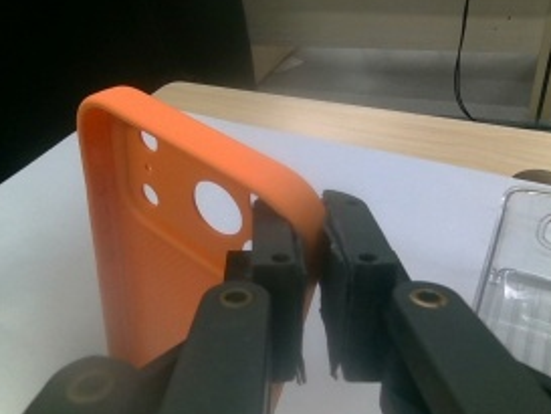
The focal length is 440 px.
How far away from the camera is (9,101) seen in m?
0.971

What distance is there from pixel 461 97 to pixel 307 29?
2.018ft

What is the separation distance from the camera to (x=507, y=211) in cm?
26.4

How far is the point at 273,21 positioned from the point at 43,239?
146.1cm

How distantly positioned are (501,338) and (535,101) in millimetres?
1441

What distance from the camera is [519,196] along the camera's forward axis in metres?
0.258

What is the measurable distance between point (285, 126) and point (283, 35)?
129.4 cm

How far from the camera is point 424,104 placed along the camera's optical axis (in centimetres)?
168.3

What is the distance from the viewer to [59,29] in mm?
1081

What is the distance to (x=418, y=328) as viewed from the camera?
0.205ft

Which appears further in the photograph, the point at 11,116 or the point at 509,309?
the point at 11,116

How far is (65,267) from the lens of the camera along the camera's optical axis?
15.64 inches

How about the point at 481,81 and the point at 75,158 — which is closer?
the point at 75,158

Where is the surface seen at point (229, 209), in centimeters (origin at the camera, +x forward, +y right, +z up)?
(41.2, -4.4, -0.2)

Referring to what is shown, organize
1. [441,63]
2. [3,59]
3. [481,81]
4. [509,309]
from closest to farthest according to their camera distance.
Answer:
[509,309], [3,59], [481,81], [441,63]

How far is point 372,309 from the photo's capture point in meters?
0.078

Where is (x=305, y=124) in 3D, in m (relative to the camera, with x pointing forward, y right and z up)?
(0.529, 0.036, 0.100)
